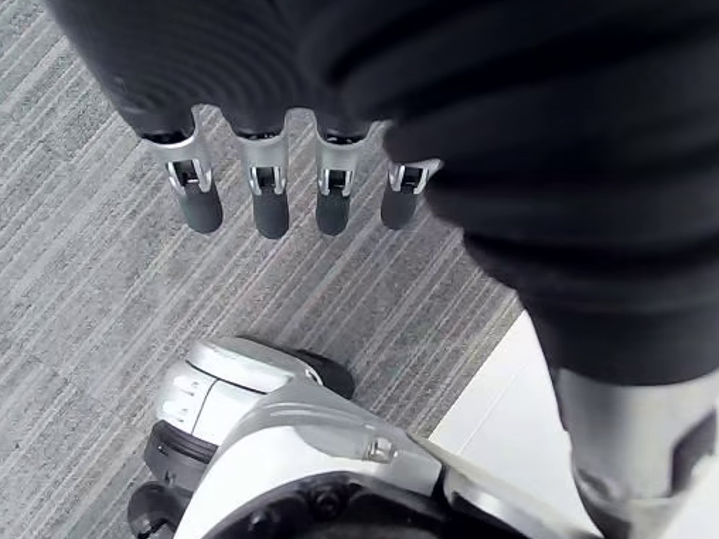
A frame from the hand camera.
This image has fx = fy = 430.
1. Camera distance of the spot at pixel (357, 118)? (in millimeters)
79 mm
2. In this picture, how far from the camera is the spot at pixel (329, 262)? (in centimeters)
58.7 cm
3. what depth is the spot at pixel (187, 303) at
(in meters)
0.567 m
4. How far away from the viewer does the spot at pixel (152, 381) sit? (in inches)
22.6 in
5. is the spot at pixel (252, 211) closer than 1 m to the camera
yep
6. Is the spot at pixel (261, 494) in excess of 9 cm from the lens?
yep
